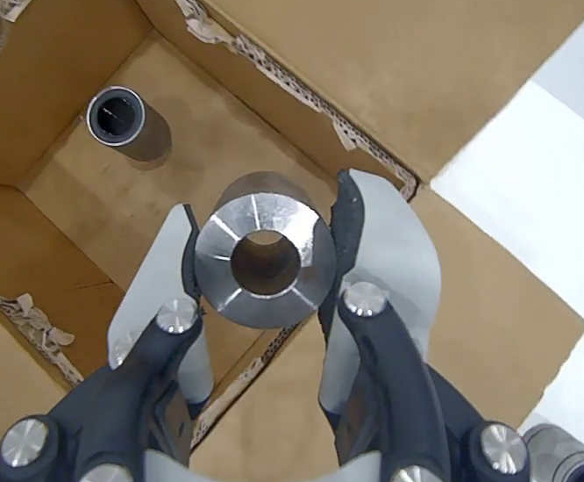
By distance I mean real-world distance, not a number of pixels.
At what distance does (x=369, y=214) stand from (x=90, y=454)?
7.3 cm

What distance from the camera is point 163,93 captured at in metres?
0.404

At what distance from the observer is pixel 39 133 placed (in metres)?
0.383

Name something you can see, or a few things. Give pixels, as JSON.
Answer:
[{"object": "cylinder", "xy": [119, 118]}]

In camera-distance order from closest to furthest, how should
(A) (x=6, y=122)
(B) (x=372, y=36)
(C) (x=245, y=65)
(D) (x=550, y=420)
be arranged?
(B) (x=372, y=36), (C) (x=245, y=65), (A) (x=6, y=122), (D) (x=550, y=420)

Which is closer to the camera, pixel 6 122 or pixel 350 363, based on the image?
pixel 350 363

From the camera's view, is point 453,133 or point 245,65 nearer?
point 453,133

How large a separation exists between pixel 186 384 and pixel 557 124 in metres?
0.439

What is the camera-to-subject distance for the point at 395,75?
8.66 inches

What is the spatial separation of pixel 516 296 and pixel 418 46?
14.7cm

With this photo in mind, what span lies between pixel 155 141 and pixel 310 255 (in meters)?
0.311

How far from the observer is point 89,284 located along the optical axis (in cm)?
36.5

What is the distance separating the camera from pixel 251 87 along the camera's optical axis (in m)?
0.318

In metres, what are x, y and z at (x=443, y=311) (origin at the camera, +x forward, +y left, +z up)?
(0.240, -0.083, -0.039)

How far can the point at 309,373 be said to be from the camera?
0.807 feet

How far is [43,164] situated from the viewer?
0.409m

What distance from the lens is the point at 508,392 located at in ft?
0.766

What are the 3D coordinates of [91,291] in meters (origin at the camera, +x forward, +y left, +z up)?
(0.357, 0.175, -0.044)
